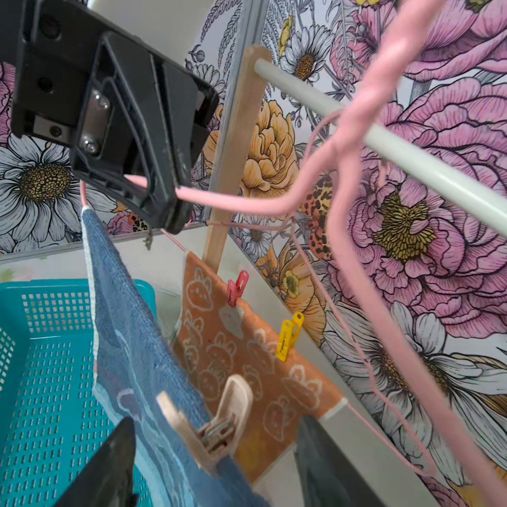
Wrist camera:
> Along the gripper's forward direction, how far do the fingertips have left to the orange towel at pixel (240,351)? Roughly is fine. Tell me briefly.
Something like 246 millimeters.
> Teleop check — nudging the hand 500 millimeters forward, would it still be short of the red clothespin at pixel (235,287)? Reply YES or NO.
NO.
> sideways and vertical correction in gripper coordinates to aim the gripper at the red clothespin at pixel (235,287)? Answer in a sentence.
You'd move 20 millimeters right and 85 millimeters down.
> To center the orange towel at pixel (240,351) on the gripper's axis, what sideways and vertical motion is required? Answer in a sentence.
Go 30 millimeters right and 193 millimeters down.
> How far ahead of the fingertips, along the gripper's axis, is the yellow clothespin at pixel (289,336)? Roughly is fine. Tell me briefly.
Still 180 millimeters.
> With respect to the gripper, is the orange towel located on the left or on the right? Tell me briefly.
Looks like right.
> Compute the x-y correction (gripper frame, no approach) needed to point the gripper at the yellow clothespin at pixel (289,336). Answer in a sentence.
Move 76 millimeters right and 114 millimeters down.
